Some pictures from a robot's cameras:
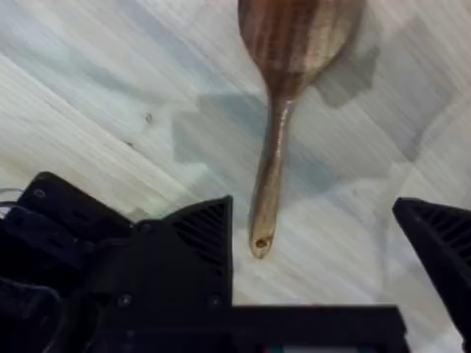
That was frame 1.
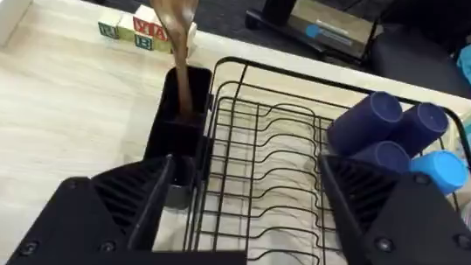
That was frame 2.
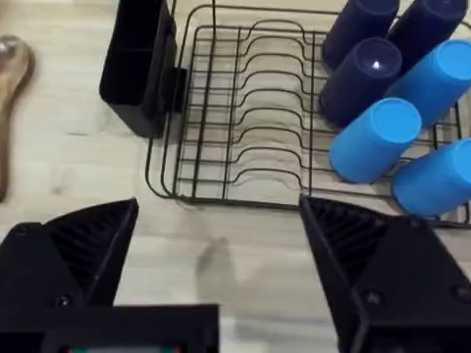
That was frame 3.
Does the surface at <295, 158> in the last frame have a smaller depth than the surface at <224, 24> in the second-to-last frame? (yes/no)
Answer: Yes.
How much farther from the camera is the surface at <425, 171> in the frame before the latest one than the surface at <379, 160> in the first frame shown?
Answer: 14.4 cm.
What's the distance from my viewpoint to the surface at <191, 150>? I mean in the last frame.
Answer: ~48.9 cm.
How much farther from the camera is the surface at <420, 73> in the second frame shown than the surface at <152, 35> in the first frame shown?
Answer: 108.6 cm.
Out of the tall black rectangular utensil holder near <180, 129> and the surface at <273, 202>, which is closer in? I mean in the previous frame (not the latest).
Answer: The tall black rectangular utensil holder near <180, 129>.
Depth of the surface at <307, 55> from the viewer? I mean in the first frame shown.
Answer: ~22.6 cm.
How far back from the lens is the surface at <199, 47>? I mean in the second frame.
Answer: ~58.0 cm.
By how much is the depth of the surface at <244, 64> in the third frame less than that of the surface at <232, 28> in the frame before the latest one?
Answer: 130.7 cm.
